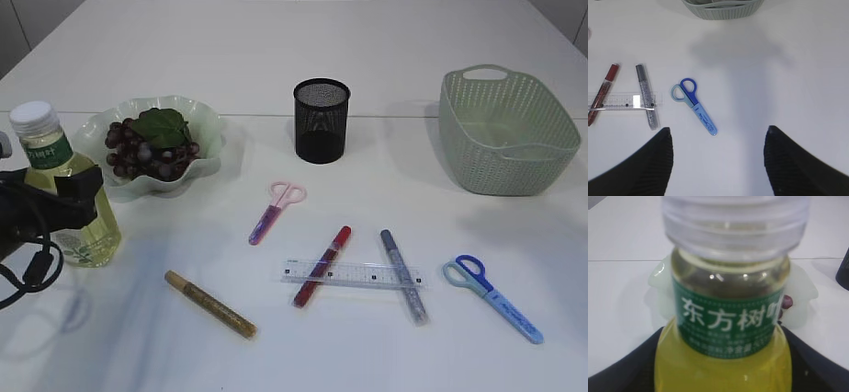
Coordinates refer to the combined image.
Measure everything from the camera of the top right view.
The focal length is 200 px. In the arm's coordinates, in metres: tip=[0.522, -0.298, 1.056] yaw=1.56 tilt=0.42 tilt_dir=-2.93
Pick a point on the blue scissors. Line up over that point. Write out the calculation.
Blue scissors: at (695, 105)
Going straight down, the gripper lands at: (727, 100)
Gap right in the image: about -0.062 m
Gap up in the image: about -0.009 m
Image right, in the arm's axes = (cos(yaw), sin(yaw)) = (cos(1.56), sin(1.56)) = (0.011, 1.000)
Image up, in the arm's axes = (-sin(yaw), cos(yaw)) = (-1.000, 0.011)
Move = gap right * image right + gap up * image up = -0.062 * (0.011, 1.000) + (-0.009) * (-1.000, 0.011) = (0.008, -0.062) m
Goal = tip + move = (0.522, -0.298) + (0.008, -0.062) = (0.530, -0.360) m
Length of the move = sqrt(0.008^2 + (-0.062)^2) = 0.063 m
Lined up before the move (within 0.02 m)? 0.063 >= 0.02, so no
